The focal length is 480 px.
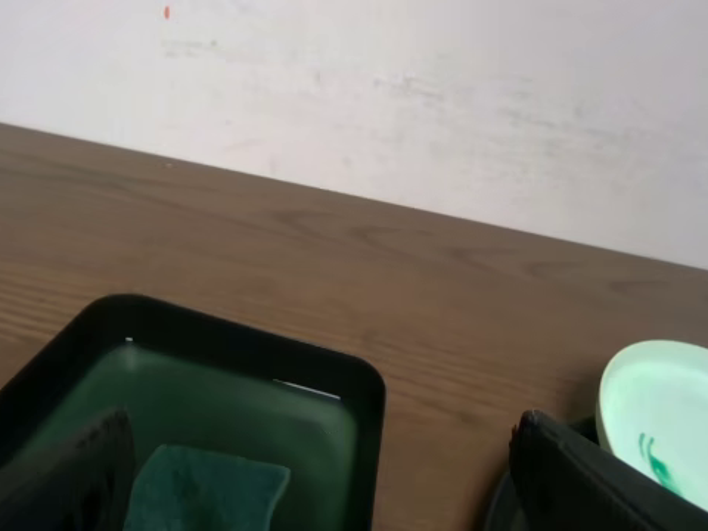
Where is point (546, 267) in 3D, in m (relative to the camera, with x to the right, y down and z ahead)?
(0.221, 0.003, 0.567)

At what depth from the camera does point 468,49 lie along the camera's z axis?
1.719 feet

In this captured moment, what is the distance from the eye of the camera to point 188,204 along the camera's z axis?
0.495 meters

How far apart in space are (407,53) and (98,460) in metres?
0.528

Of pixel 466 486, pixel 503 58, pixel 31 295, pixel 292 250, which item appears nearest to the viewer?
pixel 466 486

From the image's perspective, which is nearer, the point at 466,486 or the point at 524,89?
the point at 466,486

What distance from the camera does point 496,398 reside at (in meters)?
0.360

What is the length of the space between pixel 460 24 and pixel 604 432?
16.42 inches

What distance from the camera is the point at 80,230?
0.409 meters

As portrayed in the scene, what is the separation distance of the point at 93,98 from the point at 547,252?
1.884ft

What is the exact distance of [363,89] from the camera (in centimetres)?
54.3

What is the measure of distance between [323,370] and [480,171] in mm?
388

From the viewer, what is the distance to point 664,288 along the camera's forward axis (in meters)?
0.596

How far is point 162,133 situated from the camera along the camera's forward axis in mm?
564

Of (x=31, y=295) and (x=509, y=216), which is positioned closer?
(x=31, y=295)

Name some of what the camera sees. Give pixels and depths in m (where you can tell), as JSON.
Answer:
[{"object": "dark green rectangular tray", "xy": [350, 387], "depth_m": 0.299}, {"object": "green sponge", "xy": [210, 487]}]

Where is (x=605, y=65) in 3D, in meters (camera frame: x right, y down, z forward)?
(0.273, -0.218, 0.536)

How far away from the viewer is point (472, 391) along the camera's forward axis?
0.359m
